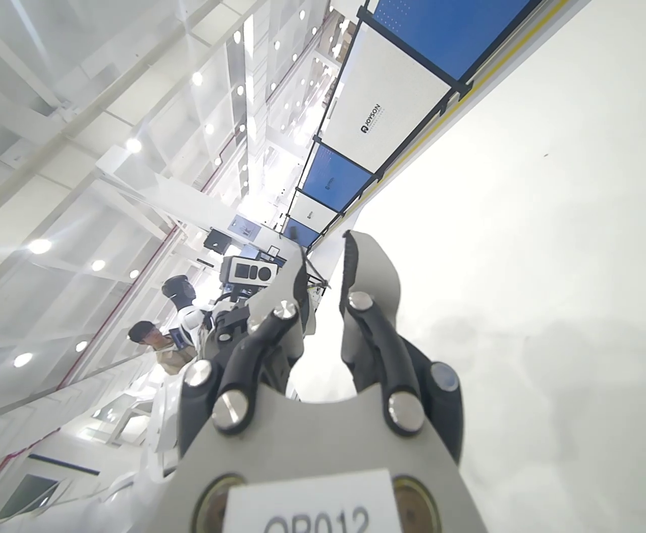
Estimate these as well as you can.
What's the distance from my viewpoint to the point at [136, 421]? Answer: 372.6 cm
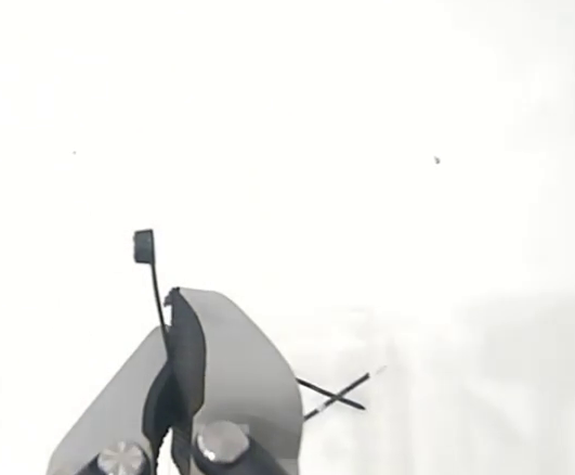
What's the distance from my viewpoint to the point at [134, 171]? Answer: 33.1 cm
